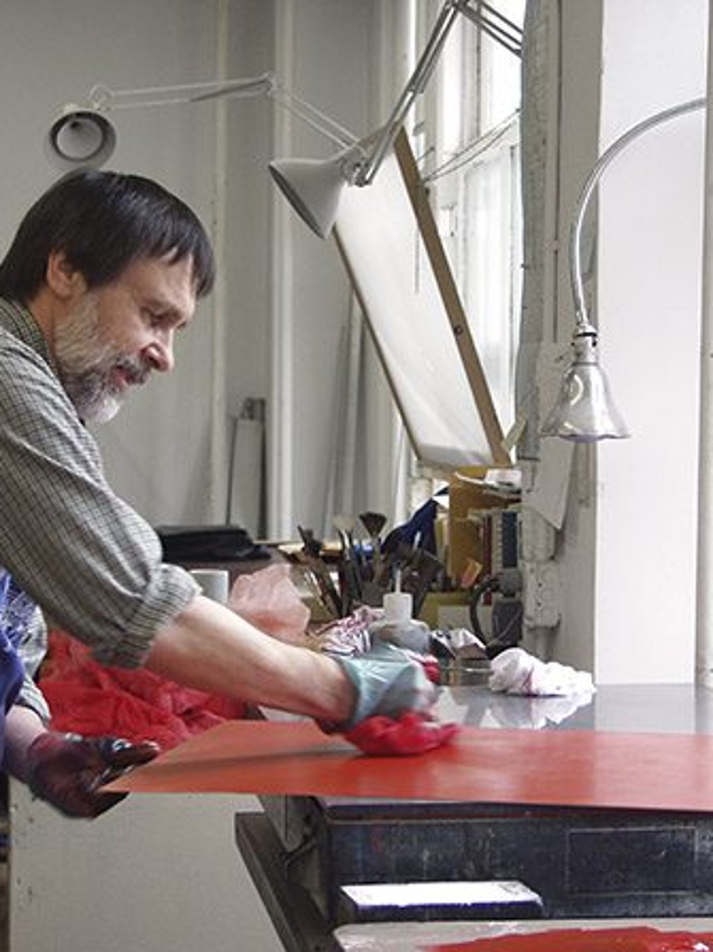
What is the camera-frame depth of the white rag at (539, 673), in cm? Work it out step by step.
Edge pixels: (489, 674), (594, 683)
True size across the view ≈ 13.3 cm
Size in the image = sqrt((594 - 489)^2 + (683 - 674)^2) = 105 px
Focal length ≈ 1780 px
Distance from the camera = focal length * true size / size in the image = 1780 * 13.3 / 105 = 225.5 cm
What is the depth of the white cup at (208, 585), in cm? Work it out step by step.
Edge pixels: (189, 574), (230, 574)
True size across the view ≈ 8.1 cm
Size in the image = 230 - 189 = 41 px
Distance from the camera = focal length * true size / size in the image = 1780 * 8.1 / 41 = 351.7 cm
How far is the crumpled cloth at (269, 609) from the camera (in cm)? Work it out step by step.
Edge pixels: (229, 606), (308, 607)
True size across the view ≈ 15.3 cm
Size in the image = sqrt((308 - 229)^2 + (607 - 606)^2) = 79 px
Distance from the camera = focal length * true size / size in the image = 1780 * 15.3 / 79 = 344.7 cm
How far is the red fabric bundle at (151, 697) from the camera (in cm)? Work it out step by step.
Edge pixels: (49, 635), (251, 716)
True size across the view ≈ 38.1 cm
Size in the image = sqrt((251 - 49)^2 + (716 - 635)^2) = 218 px
Distance from the camera = focal length * true size / size in the image = 1780 * 38.1 / 218 = 311.1 cm
